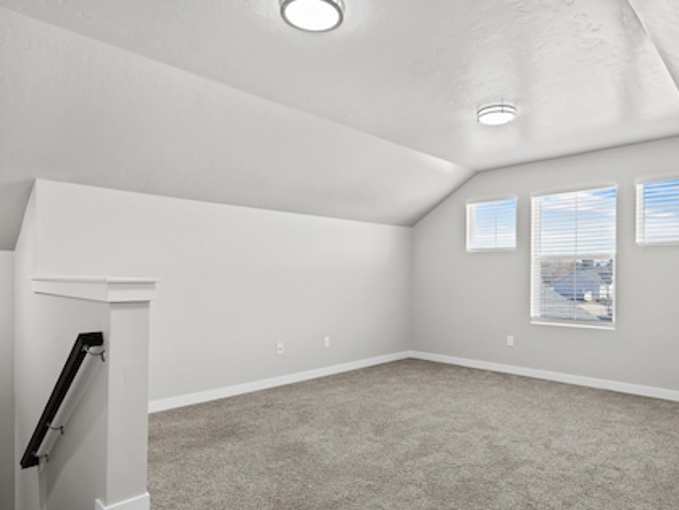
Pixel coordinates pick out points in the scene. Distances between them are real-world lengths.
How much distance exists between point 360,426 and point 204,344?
175 centimetres

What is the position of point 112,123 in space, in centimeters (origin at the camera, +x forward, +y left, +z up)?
(340, 154, 89)

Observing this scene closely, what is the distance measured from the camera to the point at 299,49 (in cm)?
274

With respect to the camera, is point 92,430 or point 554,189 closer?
point 92,430

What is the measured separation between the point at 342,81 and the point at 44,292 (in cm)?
250

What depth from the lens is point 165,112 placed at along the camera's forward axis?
3.45 metres

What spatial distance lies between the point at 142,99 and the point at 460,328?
4303 millimetres

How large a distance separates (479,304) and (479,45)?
3.63m

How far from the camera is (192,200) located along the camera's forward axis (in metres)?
4.49

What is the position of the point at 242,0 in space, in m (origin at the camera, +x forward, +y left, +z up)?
(2.30, 0.44, 1.19)

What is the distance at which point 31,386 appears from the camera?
377 centimetres

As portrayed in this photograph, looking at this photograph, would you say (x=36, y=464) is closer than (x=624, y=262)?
Yes

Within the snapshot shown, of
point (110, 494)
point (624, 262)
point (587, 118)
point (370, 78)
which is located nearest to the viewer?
point (110, 494)

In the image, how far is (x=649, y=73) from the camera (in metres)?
2.86

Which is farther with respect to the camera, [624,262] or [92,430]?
[624,262]

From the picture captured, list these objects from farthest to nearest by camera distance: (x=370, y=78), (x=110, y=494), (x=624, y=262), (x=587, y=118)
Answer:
1. (x=624, y=262)
2. (x=587, y=118)
3. (x=370, y=78)
4. (x=110, y=494)

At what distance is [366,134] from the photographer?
4.34 metres

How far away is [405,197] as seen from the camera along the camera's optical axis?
5.71 meters

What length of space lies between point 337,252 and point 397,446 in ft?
9.49

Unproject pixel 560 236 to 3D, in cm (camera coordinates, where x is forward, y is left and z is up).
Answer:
(500, -248, 20)

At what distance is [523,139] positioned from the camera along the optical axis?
438 cm

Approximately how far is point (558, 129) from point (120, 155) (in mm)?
3623

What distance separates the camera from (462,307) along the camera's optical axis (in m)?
5.81
